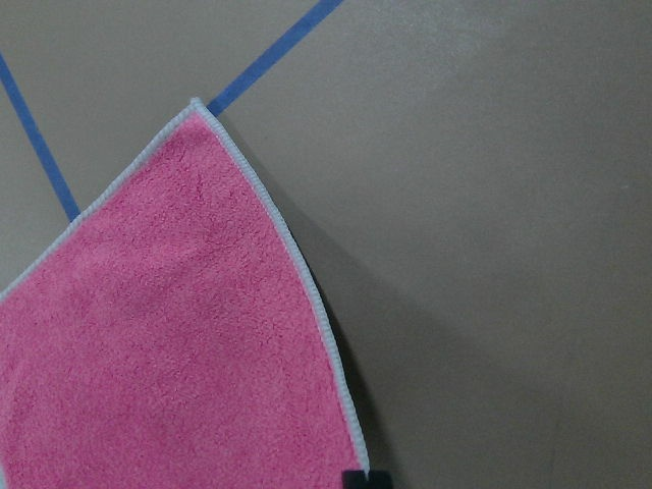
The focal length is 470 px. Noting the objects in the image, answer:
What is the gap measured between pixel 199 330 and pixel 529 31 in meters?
0.225

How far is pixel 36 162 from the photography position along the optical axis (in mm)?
329

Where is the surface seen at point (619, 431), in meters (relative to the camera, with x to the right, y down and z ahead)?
(0.120, 0.077, 0.190)

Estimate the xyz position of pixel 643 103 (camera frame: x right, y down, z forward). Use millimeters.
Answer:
(136, -60, 200)

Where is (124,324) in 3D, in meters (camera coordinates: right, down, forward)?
(-0.119, 0.048, 0.277)

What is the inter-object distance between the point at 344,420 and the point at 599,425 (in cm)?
10.7

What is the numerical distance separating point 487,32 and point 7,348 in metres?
0.349

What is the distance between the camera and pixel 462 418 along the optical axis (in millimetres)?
212

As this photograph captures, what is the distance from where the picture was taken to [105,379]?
278mm

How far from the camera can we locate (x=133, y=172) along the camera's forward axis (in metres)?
0.292

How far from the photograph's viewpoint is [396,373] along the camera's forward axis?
0.735 feet

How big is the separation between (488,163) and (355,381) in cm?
12.2

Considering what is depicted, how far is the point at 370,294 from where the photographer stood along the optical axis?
233 mm

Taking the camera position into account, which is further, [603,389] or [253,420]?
[253,420]

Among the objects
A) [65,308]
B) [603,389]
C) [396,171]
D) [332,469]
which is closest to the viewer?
[603,389]

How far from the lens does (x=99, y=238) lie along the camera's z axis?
0.293m

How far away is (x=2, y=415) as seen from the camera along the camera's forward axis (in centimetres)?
30.7

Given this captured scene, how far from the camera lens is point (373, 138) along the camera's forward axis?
0.242 m

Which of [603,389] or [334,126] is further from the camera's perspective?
[334,126]

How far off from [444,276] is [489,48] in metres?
0.112

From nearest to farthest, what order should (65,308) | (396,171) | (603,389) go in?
(603,389) → (396,171) → (65,308)

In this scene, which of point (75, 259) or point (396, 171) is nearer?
point (396, 171)

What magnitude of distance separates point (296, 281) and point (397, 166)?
0.255ft
